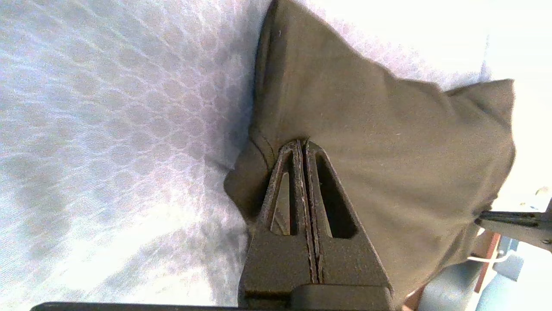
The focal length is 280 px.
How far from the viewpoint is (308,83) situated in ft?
0.497

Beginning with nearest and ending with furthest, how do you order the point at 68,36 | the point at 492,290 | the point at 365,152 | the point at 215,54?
the point at 68,36 → the point at 215,54 → the point at 365,152 → the point at 492,290

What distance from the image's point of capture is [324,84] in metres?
0.156

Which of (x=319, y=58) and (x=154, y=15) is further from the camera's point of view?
(x=319, y=58)

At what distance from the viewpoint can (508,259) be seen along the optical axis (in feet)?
3.316

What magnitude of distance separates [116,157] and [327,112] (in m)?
0.109

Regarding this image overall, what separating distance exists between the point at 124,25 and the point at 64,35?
0.019 meters

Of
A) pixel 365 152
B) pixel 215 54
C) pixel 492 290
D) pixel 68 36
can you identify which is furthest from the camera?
pixel 492 290

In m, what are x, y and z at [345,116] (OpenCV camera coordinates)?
(0.042, -0.024, 0.168)

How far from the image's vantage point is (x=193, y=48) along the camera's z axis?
122 millimetres

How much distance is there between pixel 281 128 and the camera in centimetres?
14.7

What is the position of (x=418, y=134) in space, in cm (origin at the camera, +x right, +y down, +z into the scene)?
(10.5, -1.6, 20.6)

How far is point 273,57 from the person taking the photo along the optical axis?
0.137 m

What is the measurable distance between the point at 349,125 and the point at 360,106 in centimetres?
1.4

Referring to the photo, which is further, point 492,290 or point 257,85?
point 492,290

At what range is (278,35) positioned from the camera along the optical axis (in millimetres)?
136

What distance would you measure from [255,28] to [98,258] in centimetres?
12.6

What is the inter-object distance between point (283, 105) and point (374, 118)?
0.069 m

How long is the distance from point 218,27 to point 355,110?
0.299 ft

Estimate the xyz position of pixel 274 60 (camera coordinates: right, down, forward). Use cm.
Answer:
(0.0, -4.7, 13.7)

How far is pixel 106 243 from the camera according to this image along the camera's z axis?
0.119 m

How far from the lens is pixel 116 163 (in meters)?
0.115
